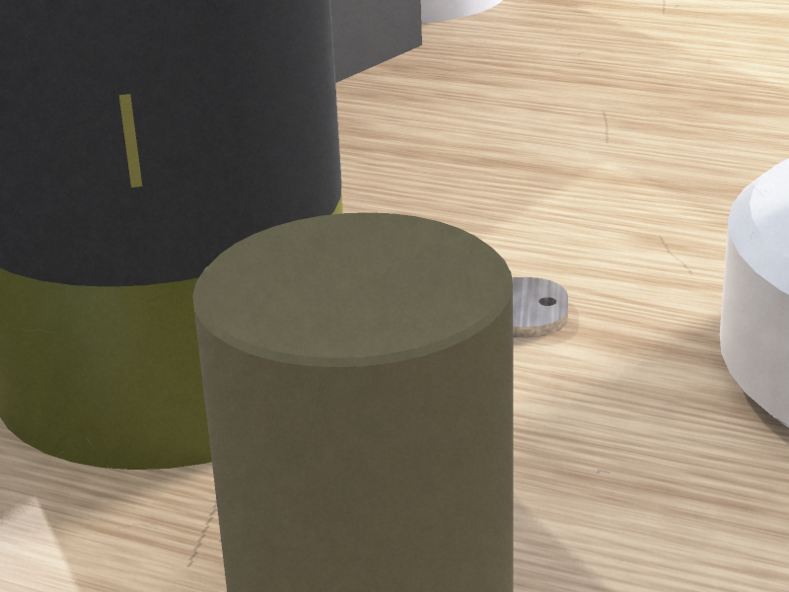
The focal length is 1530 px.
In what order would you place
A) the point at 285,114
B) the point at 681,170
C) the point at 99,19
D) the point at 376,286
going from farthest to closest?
the point at 681,170 > the point at 285,114 > the point at 99,19 > the point at 376,286

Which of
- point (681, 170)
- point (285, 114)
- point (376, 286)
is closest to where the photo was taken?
point (376, 286)

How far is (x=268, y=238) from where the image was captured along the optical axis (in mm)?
188

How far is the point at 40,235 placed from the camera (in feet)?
0.894

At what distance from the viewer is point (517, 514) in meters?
0.276

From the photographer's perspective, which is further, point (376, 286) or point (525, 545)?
point (525, 545)

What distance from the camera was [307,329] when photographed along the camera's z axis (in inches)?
6.59

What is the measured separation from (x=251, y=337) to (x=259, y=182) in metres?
0.112

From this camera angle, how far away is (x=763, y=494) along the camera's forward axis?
27.9 centimetres

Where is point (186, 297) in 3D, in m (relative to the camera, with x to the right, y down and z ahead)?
(-0.038, 0.000, 0.277)

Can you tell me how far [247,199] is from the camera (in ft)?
0.900

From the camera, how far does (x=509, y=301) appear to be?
17.3 cm

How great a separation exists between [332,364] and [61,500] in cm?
13.9

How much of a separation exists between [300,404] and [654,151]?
271 mm

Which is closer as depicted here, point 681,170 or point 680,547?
point 680,547

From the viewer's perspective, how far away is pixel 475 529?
0.586 feet

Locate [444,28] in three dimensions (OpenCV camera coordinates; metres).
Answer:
(0.017, -0.091, 0.516)

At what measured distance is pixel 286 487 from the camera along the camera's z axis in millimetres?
171

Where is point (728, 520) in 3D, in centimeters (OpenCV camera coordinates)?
(6.0, 4.0, 27.2)

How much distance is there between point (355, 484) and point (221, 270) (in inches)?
1.22

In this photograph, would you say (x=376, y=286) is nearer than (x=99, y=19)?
Yes

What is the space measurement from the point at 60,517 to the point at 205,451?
30 mm
